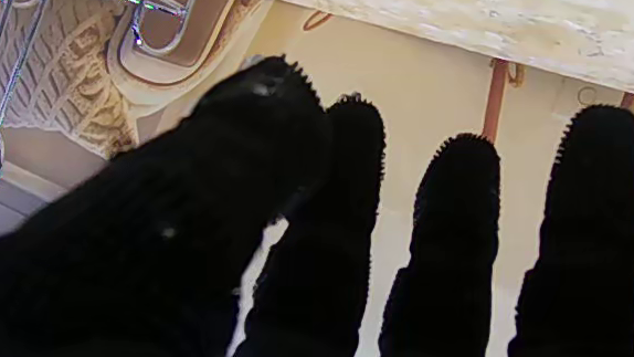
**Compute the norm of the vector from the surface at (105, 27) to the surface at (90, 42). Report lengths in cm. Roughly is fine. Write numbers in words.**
Two centimetres.

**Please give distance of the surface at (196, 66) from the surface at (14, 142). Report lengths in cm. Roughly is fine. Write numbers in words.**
Twenty-two centimetres.

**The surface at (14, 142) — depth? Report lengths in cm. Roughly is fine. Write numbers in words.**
Sixty-six centimetres.

